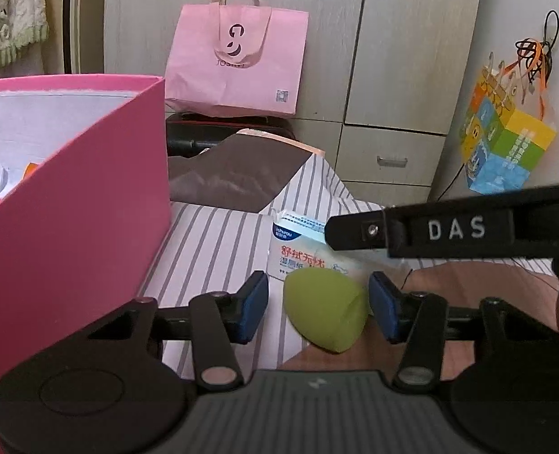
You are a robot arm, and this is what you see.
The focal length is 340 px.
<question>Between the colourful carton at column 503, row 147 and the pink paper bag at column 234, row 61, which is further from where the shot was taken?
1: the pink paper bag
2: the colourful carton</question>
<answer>1: the pink paper bag</answer>
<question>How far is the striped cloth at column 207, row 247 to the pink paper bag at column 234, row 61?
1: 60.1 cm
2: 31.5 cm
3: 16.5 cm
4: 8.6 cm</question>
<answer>1: 60.1 cm</answer>
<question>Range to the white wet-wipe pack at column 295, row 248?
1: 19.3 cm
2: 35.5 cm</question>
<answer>1: 19.3 cm</answer>
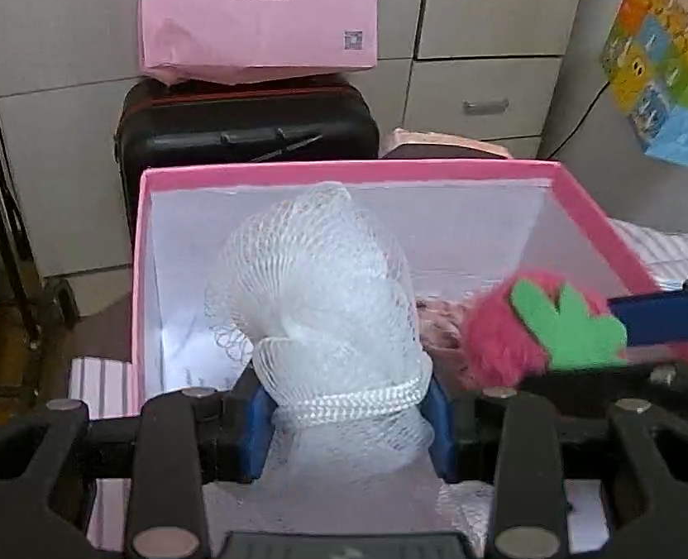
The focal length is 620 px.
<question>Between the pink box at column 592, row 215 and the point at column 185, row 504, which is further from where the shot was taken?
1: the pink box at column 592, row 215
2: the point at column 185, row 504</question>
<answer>1: the pink box at column 592, row 215</answer>
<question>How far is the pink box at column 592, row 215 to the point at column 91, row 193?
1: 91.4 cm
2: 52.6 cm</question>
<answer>1: 91.4 cm</answer>
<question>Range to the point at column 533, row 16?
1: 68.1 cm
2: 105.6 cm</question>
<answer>2: 105.6 cm</answer>
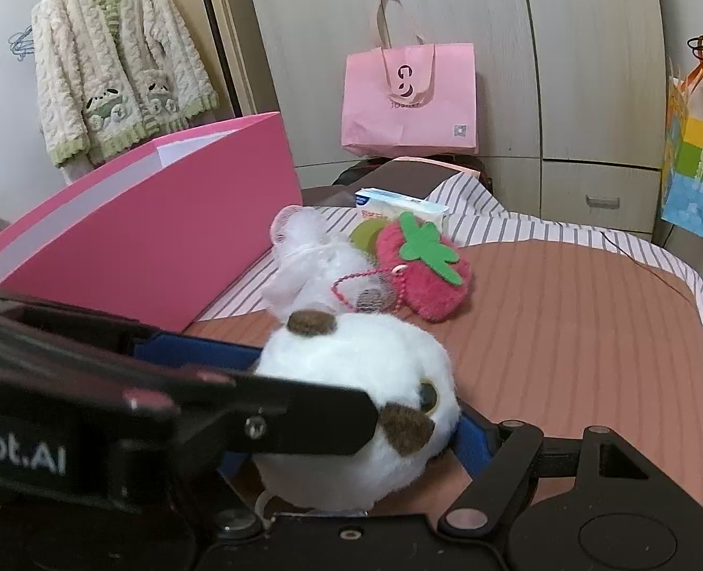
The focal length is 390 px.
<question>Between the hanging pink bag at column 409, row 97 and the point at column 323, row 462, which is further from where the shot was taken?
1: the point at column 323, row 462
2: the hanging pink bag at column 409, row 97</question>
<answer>2: the hanging pink bag at column 409, row 97</answer>
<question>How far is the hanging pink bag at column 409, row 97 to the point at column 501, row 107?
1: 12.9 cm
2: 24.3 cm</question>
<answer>2: 24.3 cm</answer>
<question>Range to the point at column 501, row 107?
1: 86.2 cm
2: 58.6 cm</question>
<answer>1: 86.2 cm</answer>
